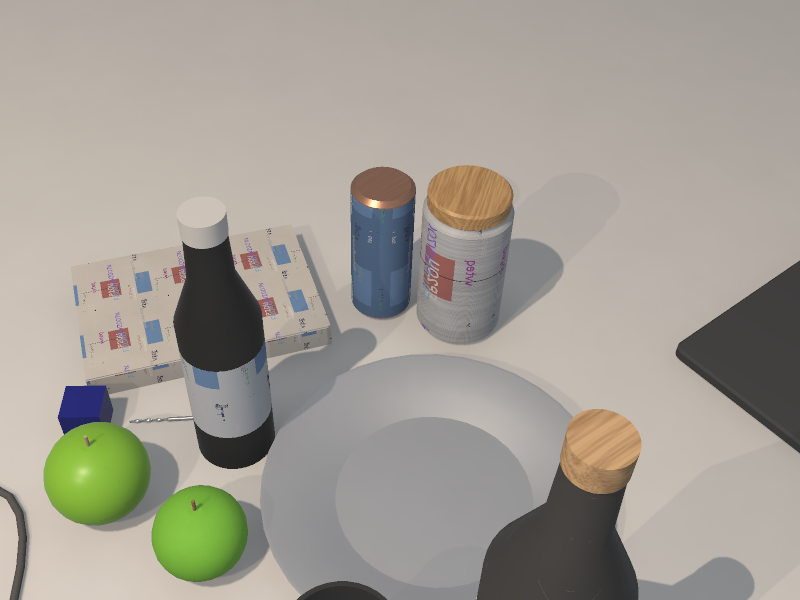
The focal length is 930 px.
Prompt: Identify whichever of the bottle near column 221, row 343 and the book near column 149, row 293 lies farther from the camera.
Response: the book

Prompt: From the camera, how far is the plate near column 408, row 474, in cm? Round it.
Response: 71 cm

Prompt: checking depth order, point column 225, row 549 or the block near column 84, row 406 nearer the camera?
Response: point column 225, row 549

